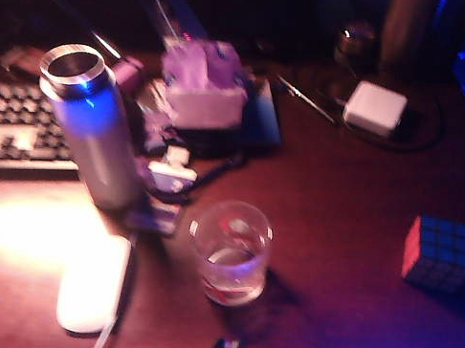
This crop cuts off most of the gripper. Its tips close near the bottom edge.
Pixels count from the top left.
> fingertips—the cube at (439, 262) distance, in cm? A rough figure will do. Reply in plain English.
The cube at (439, 262) lies roughly 42 centimeters from the fingertips.
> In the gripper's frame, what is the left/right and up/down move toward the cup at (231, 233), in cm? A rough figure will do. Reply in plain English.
The alignment correction needed for the cup at (231, 233) in the gripper frame is 4 centimeters left and 22 centimeters down.
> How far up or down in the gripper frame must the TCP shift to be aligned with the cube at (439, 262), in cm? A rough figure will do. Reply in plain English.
The up/down offset of the cube at (439, 262) from the tool axis, in the gripper frame, is 23 centimeters down.
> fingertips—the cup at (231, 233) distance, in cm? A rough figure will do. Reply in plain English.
The cup at (231, 233) lies roughly 40 centimeters from the fingertips.
